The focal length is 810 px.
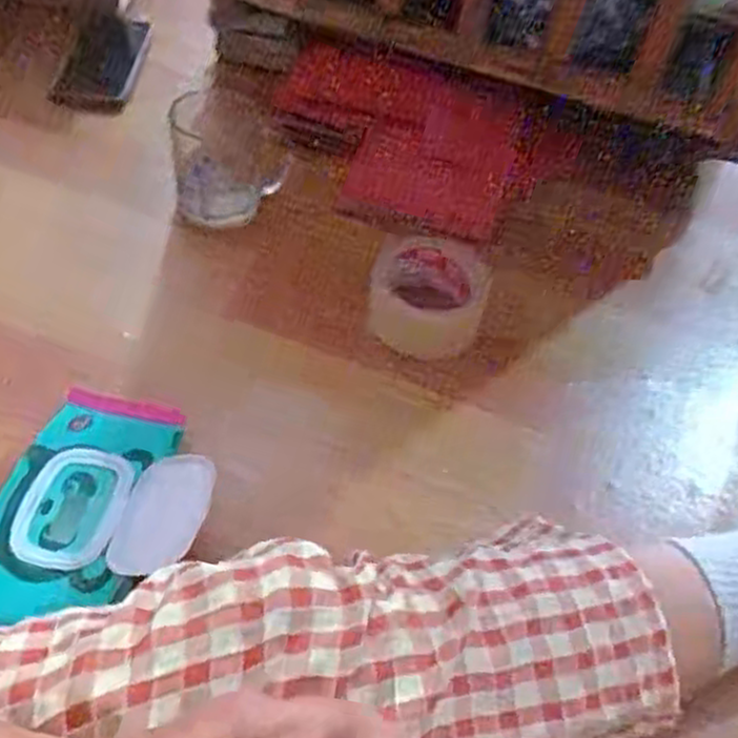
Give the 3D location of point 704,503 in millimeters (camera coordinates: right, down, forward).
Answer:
(248, 99, 597)

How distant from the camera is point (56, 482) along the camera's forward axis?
525 mm

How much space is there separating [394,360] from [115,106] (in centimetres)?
48.4

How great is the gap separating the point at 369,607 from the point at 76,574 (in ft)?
0.655

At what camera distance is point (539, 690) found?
0.413m

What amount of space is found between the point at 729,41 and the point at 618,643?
42.9cm

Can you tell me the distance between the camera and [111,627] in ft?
1.195

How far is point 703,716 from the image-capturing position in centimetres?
50.5

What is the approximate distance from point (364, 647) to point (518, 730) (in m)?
0.097

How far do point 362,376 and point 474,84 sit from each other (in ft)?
0.989

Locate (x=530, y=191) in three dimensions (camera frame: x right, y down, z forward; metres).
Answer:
(0.161, -0.176, 0.811)

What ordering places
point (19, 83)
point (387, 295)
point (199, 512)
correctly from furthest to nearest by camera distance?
point (19, 83) > point (387, 295) > point (199, 512)

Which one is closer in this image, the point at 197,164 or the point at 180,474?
the point at 180,474

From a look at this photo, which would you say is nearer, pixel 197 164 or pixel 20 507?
pixel 20 507

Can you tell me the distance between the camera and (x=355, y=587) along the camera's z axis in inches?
15.53

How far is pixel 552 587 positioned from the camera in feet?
1.465

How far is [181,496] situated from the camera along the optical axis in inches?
20.08

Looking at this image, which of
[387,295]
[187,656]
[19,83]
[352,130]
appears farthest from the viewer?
[19,83]

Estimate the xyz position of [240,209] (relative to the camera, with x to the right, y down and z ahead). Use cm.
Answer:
(-11.8, -14.6, 74.5)

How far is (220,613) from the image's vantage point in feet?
1.207

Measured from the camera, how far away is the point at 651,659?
0.438 metres

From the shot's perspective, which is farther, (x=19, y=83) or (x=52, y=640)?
(x=19, y=83)

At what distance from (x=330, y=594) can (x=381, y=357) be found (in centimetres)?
32.9
